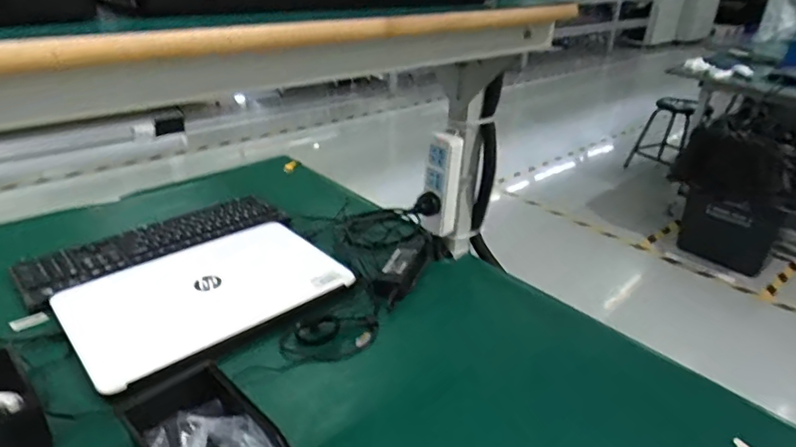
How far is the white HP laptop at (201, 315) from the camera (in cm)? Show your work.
Endpoints: (74, 350), (307, 240)
Actual size ≈ 39.0 cm
Size in the image = √((307 − 74)² + (350 − 240)²) = 258 px
Focal length ≈ 530 px
Depth = focal length × actual size ÷ size in the image = 530 × 39.0 ÷ 258 = 80.1 cm
